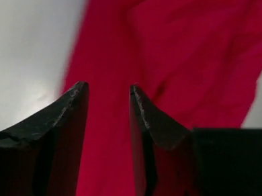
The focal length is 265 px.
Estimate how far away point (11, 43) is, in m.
0.279
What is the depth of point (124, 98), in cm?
30.1
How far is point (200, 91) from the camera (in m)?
0.314
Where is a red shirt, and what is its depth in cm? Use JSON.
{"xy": [185, 31], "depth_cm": 30.1}
